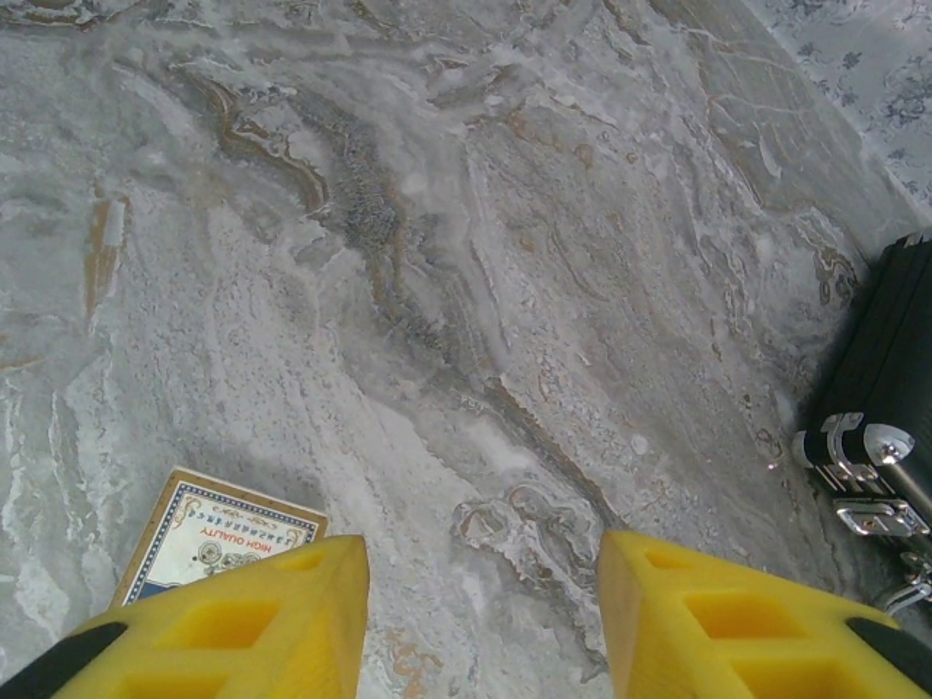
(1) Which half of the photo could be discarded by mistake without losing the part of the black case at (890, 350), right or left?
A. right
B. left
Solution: B. left
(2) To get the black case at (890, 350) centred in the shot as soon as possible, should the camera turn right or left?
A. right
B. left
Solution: A. right
